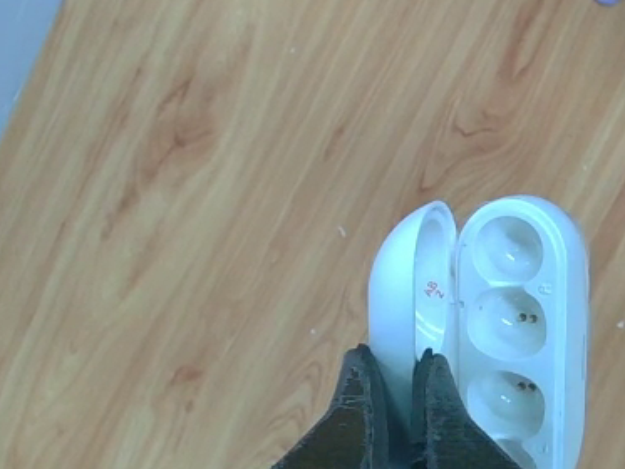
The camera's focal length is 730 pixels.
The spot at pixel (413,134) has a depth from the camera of 44.0 cm.
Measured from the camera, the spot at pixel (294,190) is 47.2 cm away.
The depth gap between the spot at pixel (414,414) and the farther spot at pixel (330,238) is 35.1 cm.
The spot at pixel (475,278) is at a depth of 14.4 cm.
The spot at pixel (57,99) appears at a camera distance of 57.3 cm.
